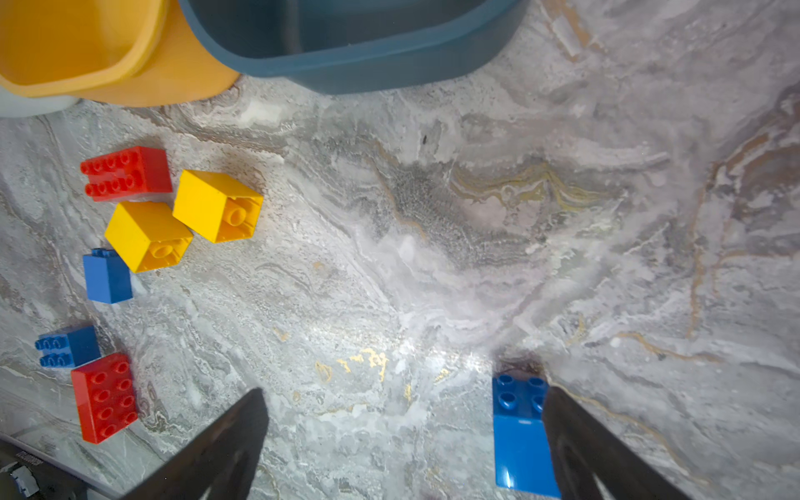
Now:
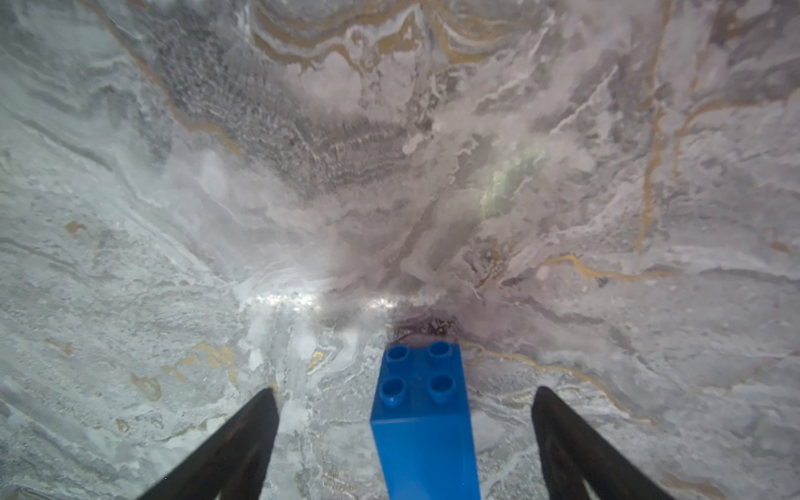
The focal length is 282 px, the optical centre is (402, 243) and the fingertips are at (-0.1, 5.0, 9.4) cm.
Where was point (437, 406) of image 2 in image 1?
[538, 414]
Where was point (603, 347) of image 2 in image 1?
[663, 408]
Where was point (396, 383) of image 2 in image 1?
[510, 395]
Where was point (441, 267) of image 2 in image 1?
[542, 326]
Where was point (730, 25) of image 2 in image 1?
[744, 210]
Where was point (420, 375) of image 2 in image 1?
[522, 395]
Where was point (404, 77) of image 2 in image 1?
[532, 213]
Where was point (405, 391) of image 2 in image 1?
[516, 401]
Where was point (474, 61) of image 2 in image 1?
[576, 209]
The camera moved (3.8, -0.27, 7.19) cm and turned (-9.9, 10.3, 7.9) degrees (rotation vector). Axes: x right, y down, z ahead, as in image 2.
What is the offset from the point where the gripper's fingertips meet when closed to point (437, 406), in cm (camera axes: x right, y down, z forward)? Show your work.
In image 1: (538, 414)
Lens distortion: small
Corrected for the turn = (538, 414) rotated by (9.9, -10.3, -7.9) degrees = (488, 331)
Parallax in y = 331 − 406 = -75 px
Pixels from centre = 331 − 243 = 88 px
Depth = (focal length × move down − pixels from centre × move ahead) / parallax = (282 × (-0.27) − 88 × 7.19) / (-75) = (-76.14 − 632.72) / (-75) = -708.86 / (-75) = 9.5 cm
Right of the camera ≈ 1.2 cm
Down from the camera ≈ 5.1 cm
From the fingertips = (right, down, depth) − fingertips = (1.2, 5.1, 9.5) − (-0.1, 5.0, 9.4) = (1.3, 0.1, 0.1) cm
Would closing now pinch that exact spot? yes
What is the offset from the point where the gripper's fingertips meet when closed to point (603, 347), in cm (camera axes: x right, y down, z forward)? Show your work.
In image 1: (663, 408)
Lens distortion: small, but non-square pixels can throw off triangulation
Depth by eye ≈ 10.9 cm
Right of the camera ≈ 7.8 cm
Down from the camera ≈ 3.8 cm
From the fingertips = (right, down, depth) − fingertips = (7.8, 3.8, 10.9) − (-0.1, 5.0, 9.4) = (7.9, -1.2, 1.5) cm
Would closing now pinch that exact spot? no
